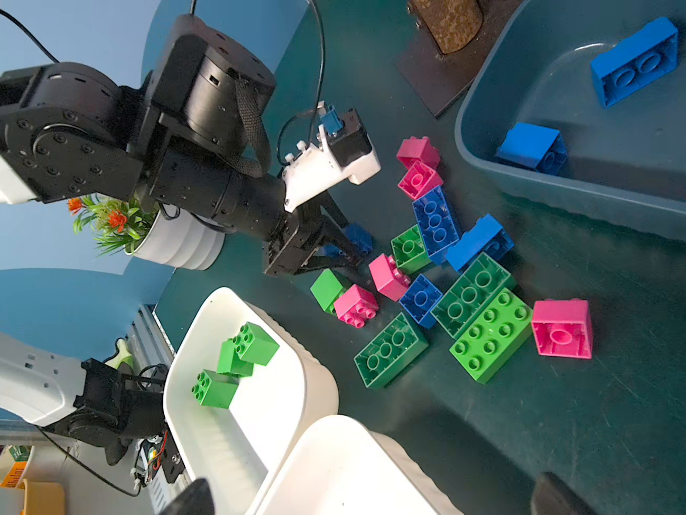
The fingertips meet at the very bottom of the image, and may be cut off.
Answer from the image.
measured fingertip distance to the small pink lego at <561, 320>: 185 millimetres
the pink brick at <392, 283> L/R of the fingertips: Right
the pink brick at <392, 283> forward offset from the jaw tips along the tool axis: 235 millimetres
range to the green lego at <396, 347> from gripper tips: 227 millimetres
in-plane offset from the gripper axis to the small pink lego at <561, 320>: Right 127 millimetres and down 30 millimetres
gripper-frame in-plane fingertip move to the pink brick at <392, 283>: Right 29 millimetres and down 54 millimetres
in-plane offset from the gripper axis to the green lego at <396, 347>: Right 31 millimetres and down 97 millimetres
